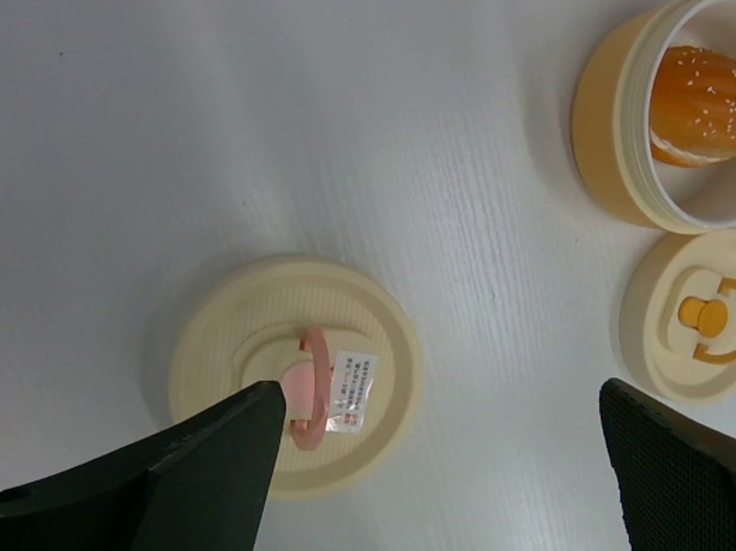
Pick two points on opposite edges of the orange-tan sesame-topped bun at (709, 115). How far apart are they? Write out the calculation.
True size ~ 5.4 cm
Edges: (709, 50), (709, 164)
Size in the image = 164 - 50 = 114 px
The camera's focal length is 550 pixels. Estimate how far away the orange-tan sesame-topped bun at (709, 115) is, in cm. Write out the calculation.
Distance = focal length * true size / size in the image = 550 * 5.4 / 114 = 26.1 cm
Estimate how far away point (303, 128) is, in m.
0.240
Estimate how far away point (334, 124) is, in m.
0.244
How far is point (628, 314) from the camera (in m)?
0.330
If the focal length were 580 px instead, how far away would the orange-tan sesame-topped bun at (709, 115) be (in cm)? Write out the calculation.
Distance = focal length * true size / size in the image = 580 * 5.4 / 114 = 27.5 cm
